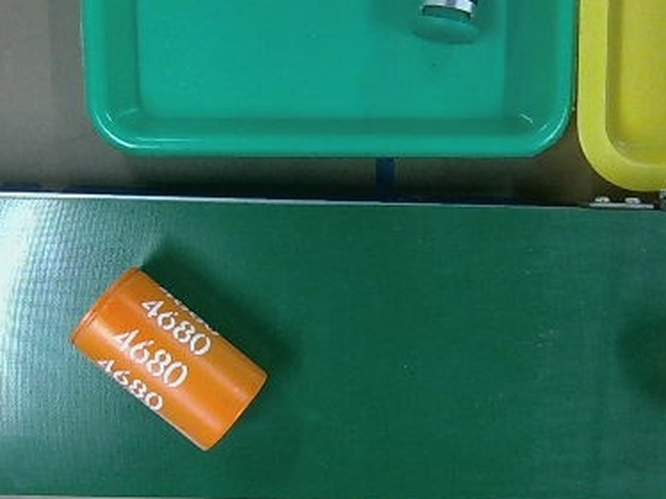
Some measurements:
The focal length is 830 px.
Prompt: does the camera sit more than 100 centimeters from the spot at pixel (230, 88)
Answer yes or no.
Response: No.

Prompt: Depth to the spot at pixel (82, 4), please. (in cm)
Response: Approximately 43.3 centimeters.

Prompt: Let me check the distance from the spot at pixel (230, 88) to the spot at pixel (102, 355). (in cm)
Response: Approximately 16.2 centimeters.

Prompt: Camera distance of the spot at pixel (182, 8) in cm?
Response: Approximately 45.2 centimeters.

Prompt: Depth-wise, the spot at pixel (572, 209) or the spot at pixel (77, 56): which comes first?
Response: The spot at pixel (572, 209).

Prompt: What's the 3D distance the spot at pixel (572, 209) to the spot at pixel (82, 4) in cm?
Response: Approximately 26.5 centimeters.

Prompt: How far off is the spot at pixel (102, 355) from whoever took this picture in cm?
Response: Approximately 38.4 centimeters.

